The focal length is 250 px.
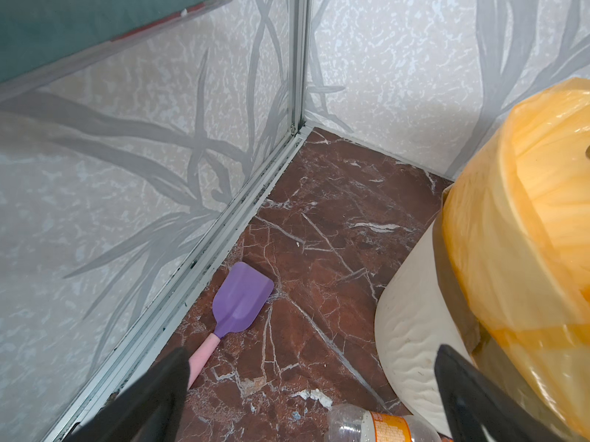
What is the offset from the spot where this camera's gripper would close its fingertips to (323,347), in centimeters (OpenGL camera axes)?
(3.7, -12.2, -26.5)

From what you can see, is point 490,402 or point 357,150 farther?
point 357,150

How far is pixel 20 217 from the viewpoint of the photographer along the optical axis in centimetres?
23.5

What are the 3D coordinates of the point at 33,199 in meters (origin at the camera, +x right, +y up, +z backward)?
(-0.232, 0.018, -0.237)

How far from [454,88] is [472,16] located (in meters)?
0.102

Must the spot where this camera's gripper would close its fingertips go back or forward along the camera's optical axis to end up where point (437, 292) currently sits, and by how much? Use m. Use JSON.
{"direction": "forward", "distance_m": 0.089}

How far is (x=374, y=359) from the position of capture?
0.352 metres

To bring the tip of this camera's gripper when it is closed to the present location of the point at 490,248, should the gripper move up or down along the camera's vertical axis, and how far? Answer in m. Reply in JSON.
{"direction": "up", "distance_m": 0.037}

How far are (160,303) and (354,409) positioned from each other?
0.337 metres

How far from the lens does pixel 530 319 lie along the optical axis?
0.102 meters

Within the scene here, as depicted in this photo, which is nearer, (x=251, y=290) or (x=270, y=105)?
(x=251, y=290)

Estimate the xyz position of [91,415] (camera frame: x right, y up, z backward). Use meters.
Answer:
(-0.265, -0.238, -0.344)

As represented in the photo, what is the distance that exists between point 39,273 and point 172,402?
28.0cm

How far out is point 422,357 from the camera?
8.93 inches

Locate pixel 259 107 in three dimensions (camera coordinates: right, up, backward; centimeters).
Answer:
(-6.9, 21.2, -50.0)

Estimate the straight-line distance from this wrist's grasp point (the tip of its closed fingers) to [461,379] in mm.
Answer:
51

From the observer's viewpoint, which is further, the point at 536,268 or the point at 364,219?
the point at 364,219

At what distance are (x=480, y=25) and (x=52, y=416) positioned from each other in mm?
798

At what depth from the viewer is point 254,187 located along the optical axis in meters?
0.549

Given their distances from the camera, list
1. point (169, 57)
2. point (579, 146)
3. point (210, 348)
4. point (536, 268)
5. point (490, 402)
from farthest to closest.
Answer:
point (210, 348) → point (169, 57) → point (579, 146) → point (536, 268) → point (490, 402)

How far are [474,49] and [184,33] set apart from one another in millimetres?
436

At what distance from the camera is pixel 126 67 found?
260mm

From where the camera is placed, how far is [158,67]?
28.8 centimetres

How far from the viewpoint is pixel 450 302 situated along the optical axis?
15.9cm

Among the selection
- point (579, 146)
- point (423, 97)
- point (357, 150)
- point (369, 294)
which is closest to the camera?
point (579, 146)

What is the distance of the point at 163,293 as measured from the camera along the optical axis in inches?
17.33

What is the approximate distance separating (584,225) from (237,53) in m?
0.491
